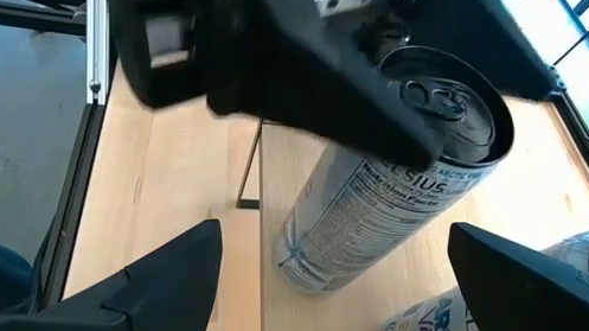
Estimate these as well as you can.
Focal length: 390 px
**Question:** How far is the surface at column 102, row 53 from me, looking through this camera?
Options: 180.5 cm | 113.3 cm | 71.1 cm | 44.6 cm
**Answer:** 44.6 cm

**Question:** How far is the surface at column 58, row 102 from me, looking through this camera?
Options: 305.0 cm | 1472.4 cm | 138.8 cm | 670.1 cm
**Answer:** 138.8 cm

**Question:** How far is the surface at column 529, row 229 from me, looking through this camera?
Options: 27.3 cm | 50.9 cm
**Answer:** 50.9 cm

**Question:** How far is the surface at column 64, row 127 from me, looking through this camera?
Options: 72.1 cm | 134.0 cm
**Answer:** 134.0 cm

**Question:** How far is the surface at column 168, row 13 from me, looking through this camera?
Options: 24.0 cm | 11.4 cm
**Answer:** 11.4 cm

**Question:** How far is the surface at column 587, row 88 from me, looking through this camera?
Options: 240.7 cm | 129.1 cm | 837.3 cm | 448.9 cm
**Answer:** 240.7 cm

